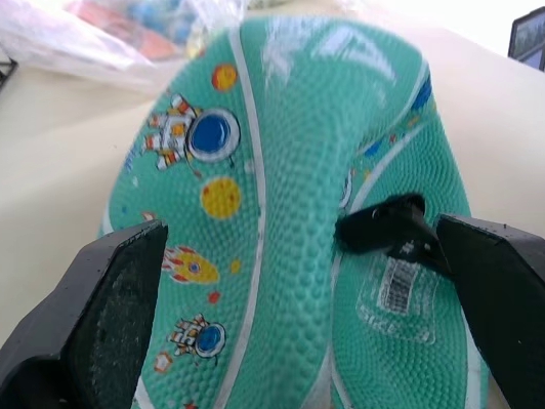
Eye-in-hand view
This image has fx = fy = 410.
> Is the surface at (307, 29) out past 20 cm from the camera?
no
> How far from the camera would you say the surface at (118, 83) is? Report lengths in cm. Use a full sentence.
The surface at (118, 83) appears at a camera distance of 34 cm.
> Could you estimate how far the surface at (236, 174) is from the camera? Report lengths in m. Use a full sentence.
From the viewpoint of this photo, the surface at (236, 174) is 0.13 m away.
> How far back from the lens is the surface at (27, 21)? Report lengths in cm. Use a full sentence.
Measured from the camera, the surface at (27, 21) is 35 cm away.
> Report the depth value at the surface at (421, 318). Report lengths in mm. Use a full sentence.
In camera coordinates, the surface at (421, 318) has a depth of 147 mm.
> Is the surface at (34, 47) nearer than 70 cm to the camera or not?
yes
